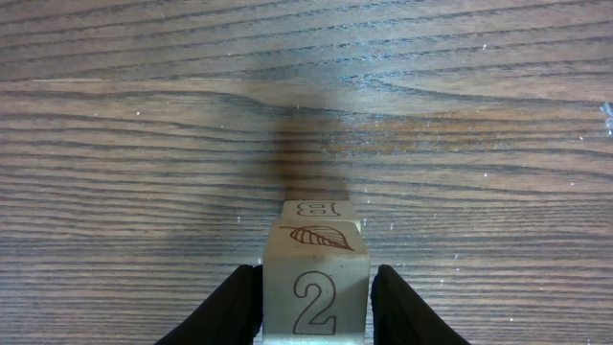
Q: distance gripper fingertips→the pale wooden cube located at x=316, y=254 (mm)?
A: The fingertips are 13 millimeters from the pale wooden cube located at x=316, y=254.
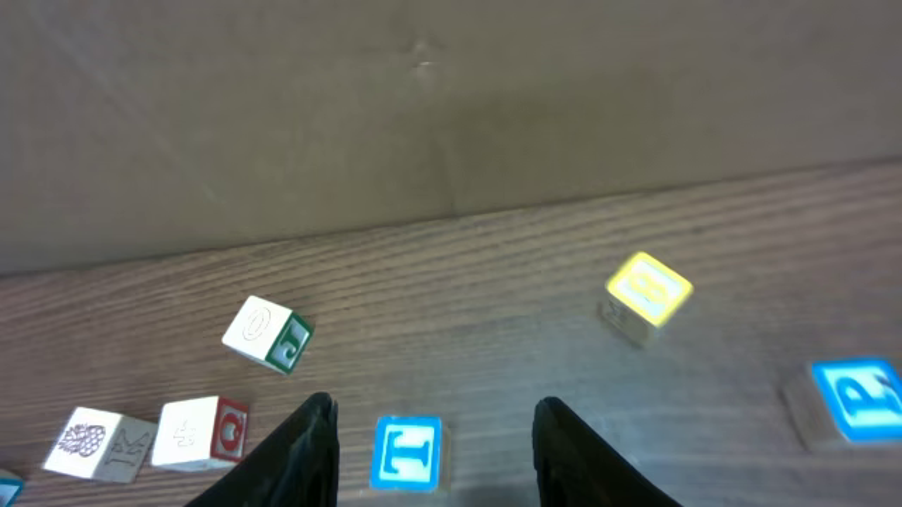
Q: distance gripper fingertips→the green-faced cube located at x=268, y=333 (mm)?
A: The fingertips are 173 millimeters from the green-faced cube located at x=268, y=333.
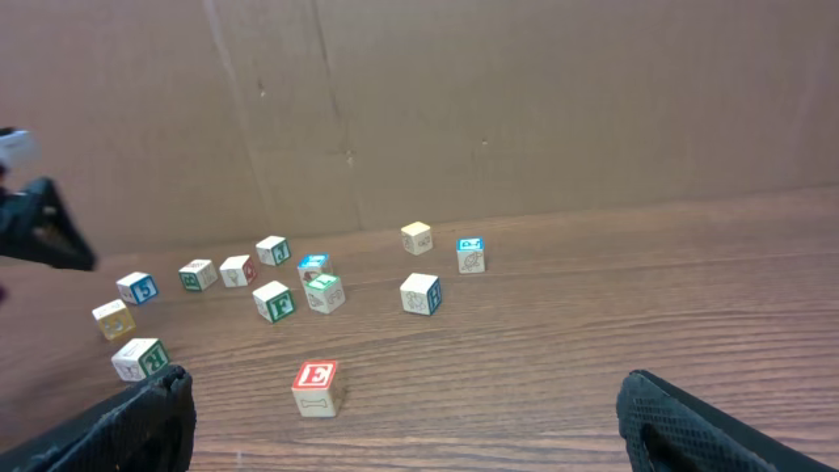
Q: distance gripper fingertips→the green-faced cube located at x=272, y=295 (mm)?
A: The fingertips are 394 millimeters from the green-faced cube located at x=272, y=295.
